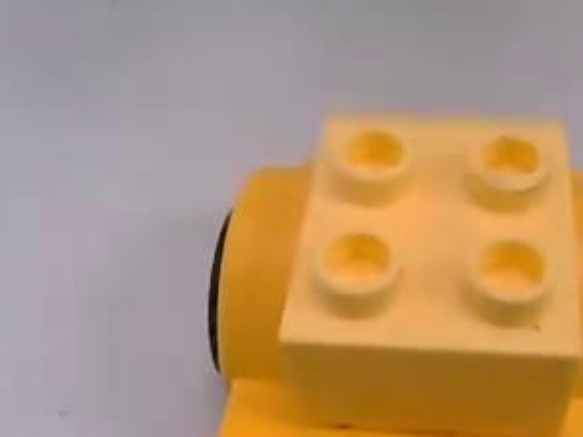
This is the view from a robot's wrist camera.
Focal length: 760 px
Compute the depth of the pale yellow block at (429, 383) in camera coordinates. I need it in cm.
8.3 cm

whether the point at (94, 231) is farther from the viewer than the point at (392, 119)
yep

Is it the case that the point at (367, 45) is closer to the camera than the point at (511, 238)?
nope

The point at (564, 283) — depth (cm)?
8.0 cm

